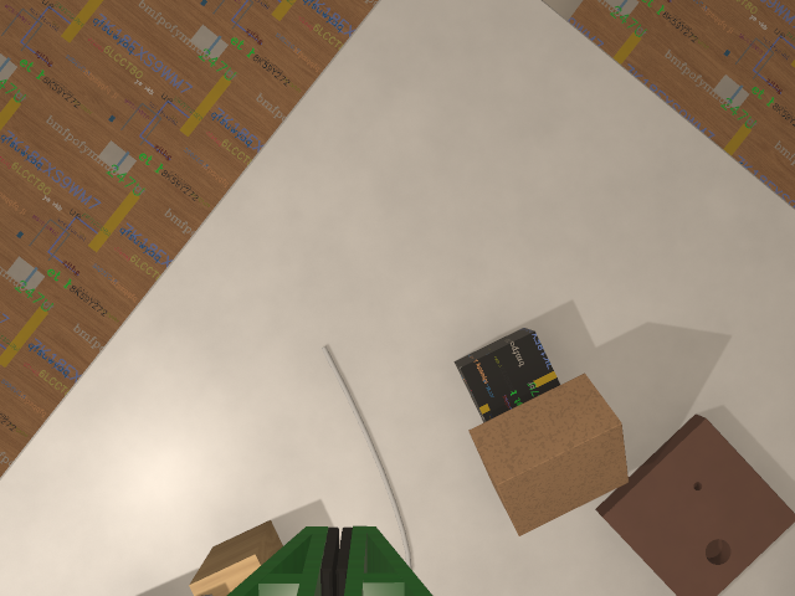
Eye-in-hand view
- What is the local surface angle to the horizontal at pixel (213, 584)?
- About 0°
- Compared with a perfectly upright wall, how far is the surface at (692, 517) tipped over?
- About 90°
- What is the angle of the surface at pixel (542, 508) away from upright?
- About 48°
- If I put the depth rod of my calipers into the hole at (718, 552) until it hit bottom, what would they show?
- About 1.3 cm
